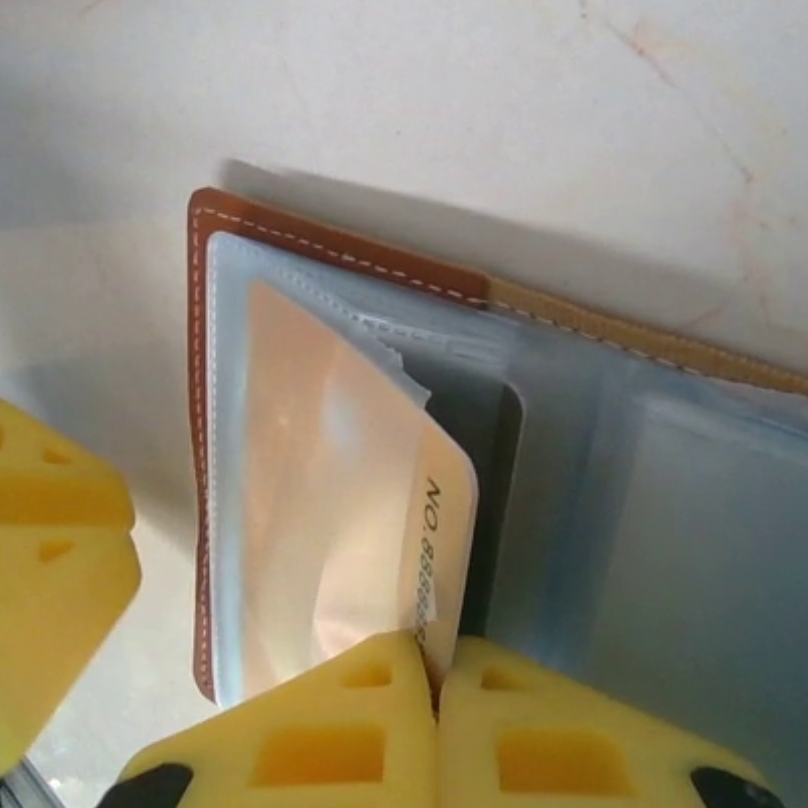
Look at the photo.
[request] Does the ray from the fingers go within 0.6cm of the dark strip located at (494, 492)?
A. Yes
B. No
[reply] B
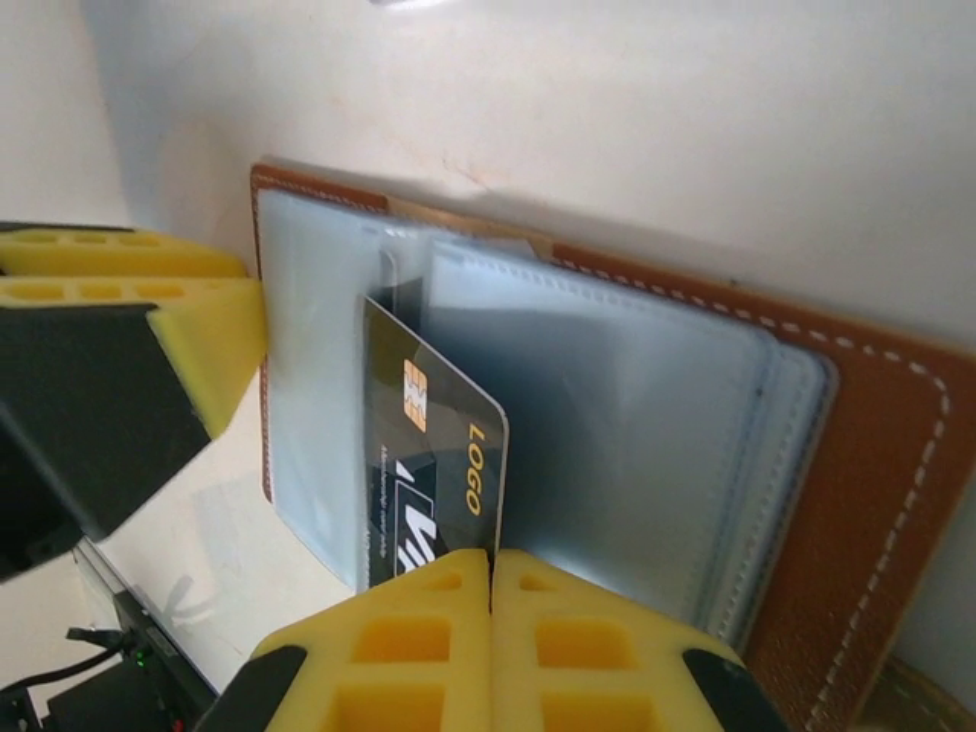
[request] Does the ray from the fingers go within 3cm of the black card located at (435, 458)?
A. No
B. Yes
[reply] B
